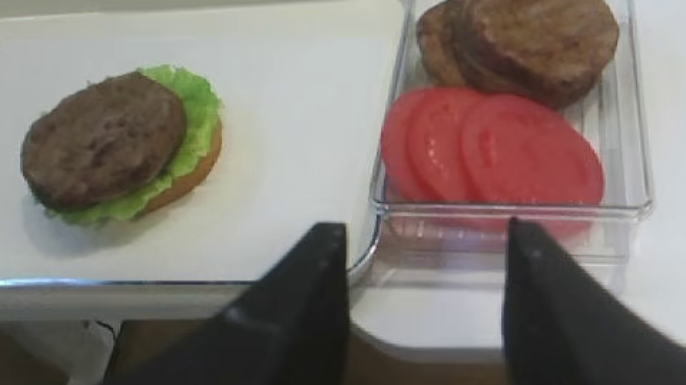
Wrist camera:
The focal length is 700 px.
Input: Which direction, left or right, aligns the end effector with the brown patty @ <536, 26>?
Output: I'm going with right.
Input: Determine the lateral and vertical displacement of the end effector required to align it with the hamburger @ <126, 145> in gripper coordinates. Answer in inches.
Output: You'd move 6.5 in to the left and 3.0 in down.
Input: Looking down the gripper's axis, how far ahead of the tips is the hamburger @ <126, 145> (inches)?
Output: It's 10.3 in.
